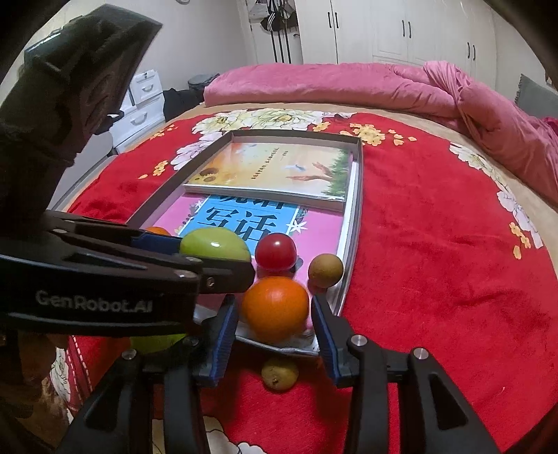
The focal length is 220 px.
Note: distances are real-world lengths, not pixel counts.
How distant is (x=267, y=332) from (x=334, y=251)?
104mm

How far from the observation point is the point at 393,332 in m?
0.125

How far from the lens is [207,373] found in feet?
0.205

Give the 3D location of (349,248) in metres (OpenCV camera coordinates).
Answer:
(0.055, 0.003, 0.156)

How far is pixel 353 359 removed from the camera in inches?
2.74

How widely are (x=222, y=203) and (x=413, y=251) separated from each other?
206 millimetres

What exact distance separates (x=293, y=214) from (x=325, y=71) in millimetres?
665

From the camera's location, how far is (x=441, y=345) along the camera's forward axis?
0.108m

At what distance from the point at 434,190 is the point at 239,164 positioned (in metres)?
0.263

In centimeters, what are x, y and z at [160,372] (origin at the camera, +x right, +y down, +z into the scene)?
(-4.3, 4.7, 6.1)

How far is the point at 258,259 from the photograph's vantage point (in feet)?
0.535

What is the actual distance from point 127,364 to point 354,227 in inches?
6.77

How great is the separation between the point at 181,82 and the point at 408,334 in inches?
98.64

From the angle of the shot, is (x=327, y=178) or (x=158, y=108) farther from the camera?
(x=158, y=108)

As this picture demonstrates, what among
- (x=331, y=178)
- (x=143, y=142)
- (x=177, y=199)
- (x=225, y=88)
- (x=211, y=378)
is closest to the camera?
(x=211, y=378)

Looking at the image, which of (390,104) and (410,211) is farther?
(390,104)

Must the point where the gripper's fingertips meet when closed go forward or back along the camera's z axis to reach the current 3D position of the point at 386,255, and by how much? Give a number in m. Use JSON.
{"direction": "forward", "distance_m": 0.037}

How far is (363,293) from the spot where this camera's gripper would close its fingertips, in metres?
0.067

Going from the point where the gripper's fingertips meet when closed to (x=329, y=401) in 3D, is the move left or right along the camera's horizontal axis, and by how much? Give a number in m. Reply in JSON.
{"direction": "right", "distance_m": 0.031}

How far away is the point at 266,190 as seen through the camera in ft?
0.733

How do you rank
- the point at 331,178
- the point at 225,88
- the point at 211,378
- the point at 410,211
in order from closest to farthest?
the point at 211,378
the point at 410,211
the point at 331,178
the point at 225,88

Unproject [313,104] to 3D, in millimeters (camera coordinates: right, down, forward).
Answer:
(109, -411, 528)

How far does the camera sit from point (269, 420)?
100mm

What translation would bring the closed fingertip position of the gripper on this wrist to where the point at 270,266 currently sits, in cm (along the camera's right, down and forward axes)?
(-0.5, -2.0, 2.8)

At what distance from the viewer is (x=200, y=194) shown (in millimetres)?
259

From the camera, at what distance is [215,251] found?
123mm

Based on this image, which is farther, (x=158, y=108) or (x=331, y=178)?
(x=158, y=108)
